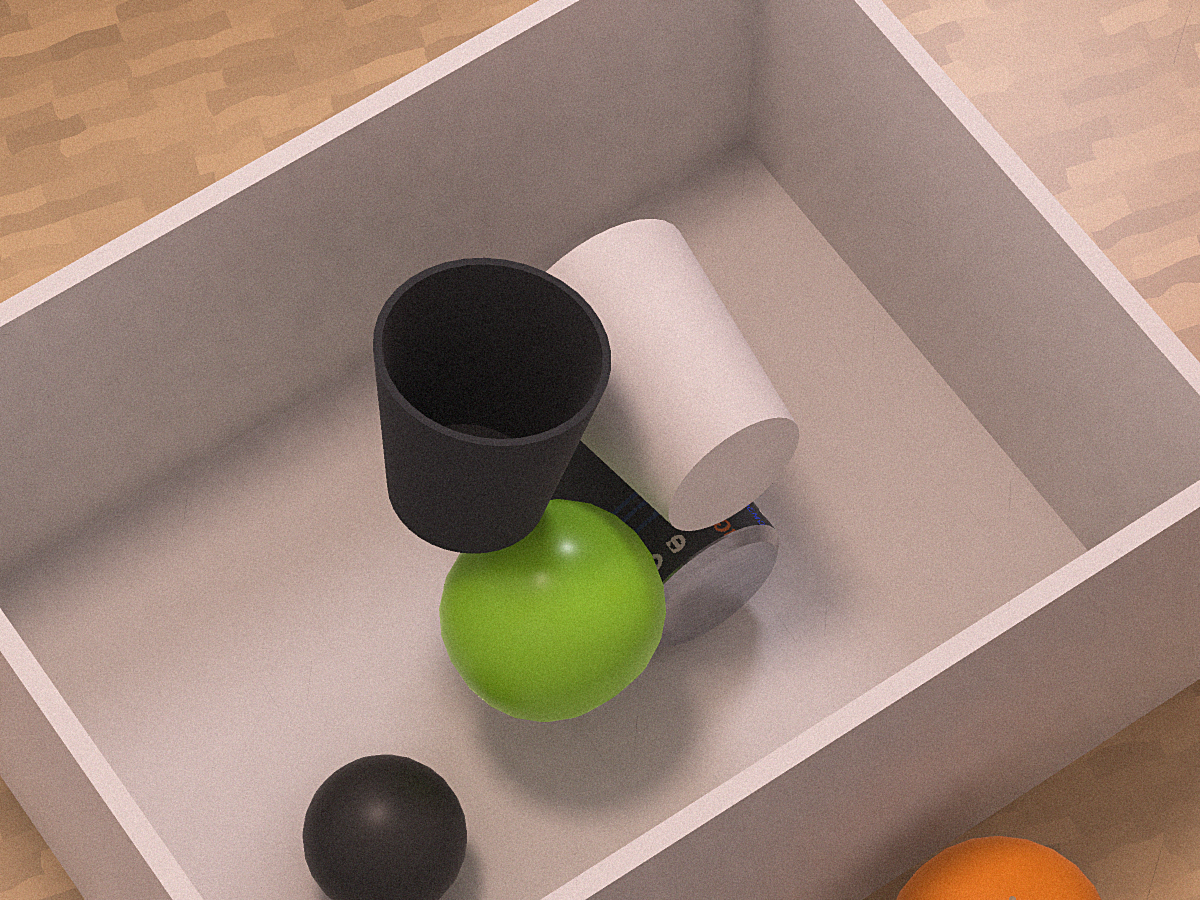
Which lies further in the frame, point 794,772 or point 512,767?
point 512,767

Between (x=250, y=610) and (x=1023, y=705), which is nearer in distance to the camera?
(x=1023, y=705)

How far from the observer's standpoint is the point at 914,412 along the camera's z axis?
5.311ft

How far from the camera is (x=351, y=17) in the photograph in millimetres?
1710

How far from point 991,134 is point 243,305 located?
0.928 ft

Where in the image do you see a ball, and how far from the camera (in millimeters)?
(384, 831), 1468 millimeters

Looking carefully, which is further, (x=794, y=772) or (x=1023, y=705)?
(x=1023, y=705)

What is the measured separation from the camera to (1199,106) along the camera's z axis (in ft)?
5.555

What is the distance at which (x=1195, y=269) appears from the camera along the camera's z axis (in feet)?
5.431

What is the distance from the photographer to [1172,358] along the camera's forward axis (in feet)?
4.720

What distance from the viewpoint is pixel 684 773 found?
1543mm

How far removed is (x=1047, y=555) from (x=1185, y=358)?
170 mm

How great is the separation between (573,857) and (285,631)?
0.143 metres

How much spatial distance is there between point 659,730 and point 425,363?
0.184 metres

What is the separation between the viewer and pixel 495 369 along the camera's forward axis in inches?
57.90

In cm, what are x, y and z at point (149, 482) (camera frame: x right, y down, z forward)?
(-17.3, 1.3, 159.3)

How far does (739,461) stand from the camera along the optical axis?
4.834 feet

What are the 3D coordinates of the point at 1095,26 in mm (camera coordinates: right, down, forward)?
(205, -175, 1712)
